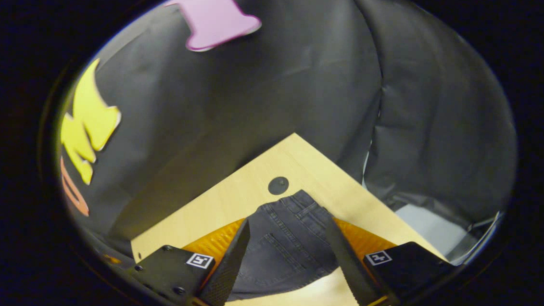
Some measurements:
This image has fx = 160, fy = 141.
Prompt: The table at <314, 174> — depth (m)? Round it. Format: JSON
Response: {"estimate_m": 0.35}

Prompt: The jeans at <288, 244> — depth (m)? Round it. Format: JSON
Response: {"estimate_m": 0.24}

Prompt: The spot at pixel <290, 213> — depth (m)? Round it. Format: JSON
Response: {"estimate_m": 0.29}

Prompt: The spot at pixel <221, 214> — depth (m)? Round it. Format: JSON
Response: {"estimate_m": 0.37}

